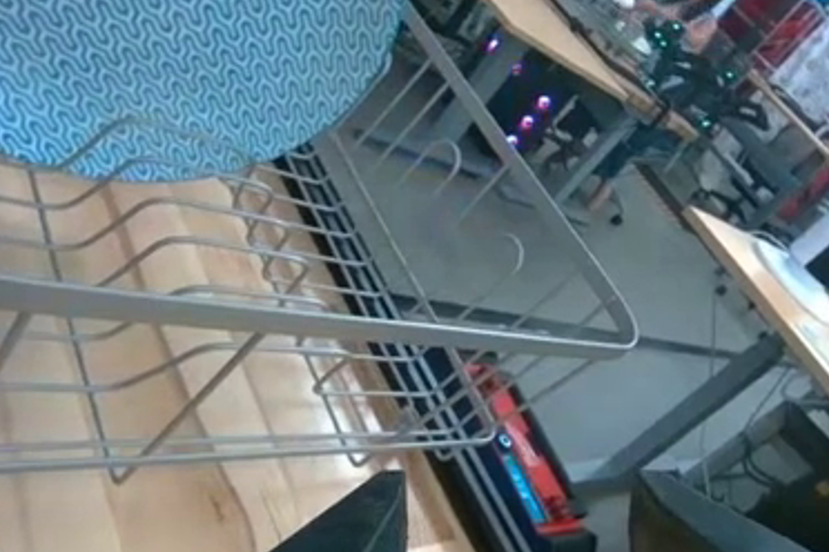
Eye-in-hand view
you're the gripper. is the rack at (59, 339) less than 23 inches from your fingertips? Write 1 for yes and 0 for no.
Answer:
1
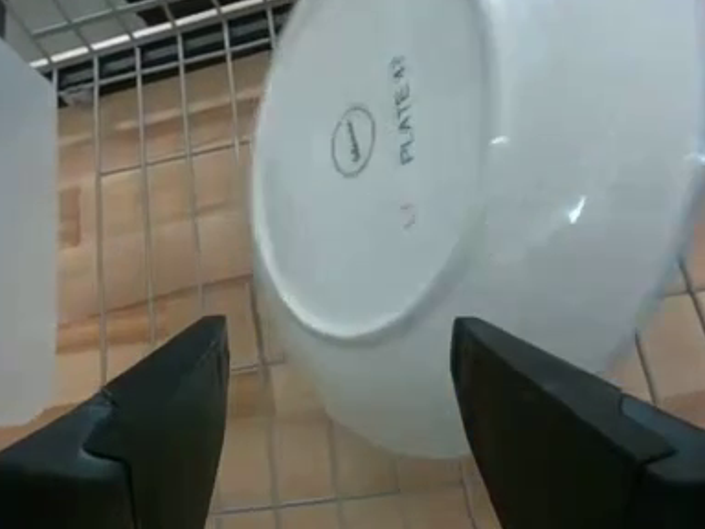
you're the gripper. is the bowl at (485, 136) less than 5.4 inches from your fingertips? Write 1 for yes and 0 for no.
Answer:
1
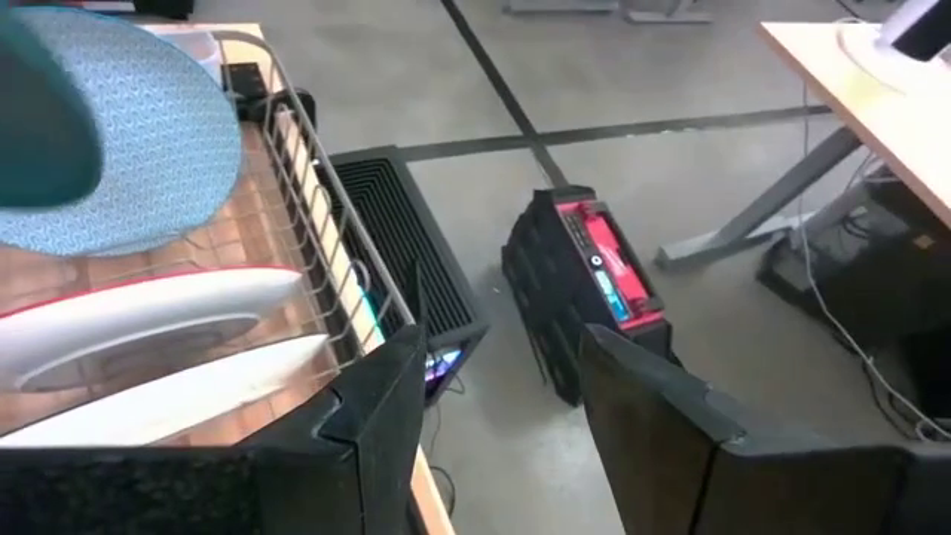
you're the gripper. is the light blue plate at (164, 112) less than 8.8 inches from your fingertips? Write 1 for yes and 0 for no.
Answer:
0
